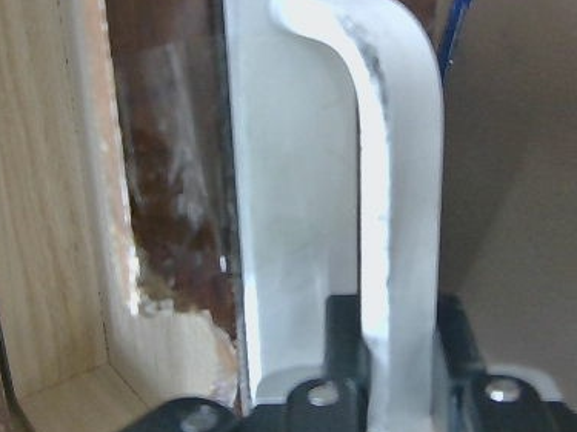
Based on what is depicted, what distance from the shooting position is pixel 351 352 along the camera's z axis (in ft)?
0.419

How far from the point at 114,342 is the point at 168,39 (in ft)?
1.015

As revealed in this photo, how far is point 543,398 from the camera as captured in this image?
0.107 meters

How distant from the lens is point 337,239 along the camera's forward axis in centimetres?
14.8

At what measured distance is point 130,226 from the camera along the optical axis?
0.431 feet

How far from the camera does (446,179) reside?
1.085 ft

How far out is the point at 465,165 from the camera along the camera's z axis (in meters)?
0.318

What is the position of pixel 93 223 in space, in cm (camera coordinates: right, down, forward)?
(-9.0, 0.3, 34.2)

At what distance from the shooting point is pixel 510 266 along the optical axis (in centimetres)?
31.4

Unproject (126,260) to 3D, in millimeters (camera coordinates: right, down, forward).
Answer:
(-29, 8, 135)

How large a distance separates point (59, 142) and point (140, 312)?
7.46 inches

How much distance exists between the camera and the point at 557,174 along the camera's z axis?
0.910 ft

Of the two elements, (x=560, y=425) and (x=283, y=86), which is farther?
(x=283, y=86)

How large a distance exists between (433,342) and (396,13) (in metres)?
0.062

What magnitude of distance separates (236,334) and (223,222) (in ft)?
0.084

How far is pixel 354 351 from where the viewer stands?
5.03 inches

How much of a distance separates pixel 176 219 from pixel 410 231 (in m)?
0.044

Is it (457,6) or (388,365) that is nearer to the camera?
(388,365)

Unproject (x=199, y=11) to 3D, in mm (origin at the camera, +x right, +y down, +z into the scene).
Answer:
(-15, -35, 121)

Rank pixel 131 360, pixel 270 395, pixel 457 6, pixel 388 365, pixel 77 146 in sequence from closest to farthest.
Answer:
pixel 388 365, pixel 270 395, pixel 457 6, pixel 77 146, pixel 131 360

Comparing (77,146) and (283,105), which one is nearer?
(283,105)

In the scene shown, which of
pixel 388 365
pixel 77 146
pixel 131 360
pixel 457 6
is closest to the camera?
pixel 388 365

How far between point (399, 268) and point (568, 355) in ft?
0.685
